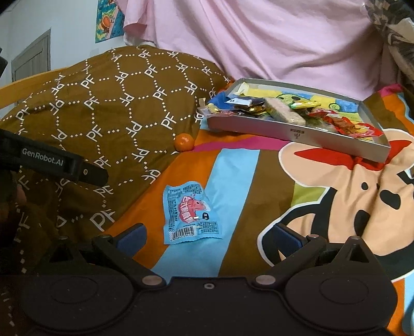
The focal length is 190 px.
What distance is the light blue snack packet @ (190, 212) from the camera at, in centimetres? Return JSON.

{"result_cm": 22.2}

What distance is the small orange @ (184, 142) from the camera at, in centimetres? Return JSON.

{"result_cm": 34.4}

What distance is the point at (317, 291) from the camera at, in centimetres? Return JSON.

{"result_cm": 4.5}

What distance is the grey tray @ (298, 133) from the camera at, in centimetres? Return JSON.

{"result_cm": 28.9}

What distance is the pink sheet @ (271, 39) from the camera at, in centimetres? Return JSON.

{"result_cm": 43.0}

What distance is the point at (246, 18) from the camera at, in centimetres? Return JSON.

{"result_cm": 42.3}

